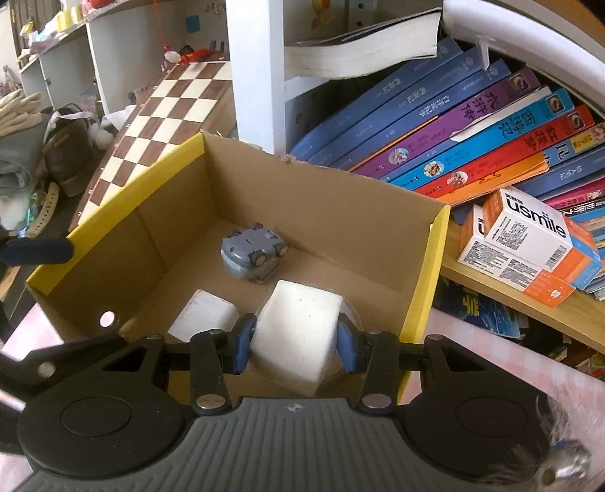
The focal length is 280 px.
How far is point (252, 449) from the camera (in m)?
0.042
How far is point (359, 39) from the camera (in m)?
0.167
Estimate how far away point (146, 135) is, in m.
0.271
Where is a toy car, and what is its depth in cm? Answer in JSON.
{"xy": [251, 257], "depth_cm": 23.8}
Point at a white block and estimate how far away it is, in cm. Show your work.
Location: (298, 329)
Edges: (255, 328), (335, 347)
Size in pixels = √((335 − 255)² + (347 − 328)²) = 82 px
Real size ≈ 3.8 cm
Depth = focal length × real size ÷ size in pixels = 280 × 3.8 ÷ 82 = 13.0 cm
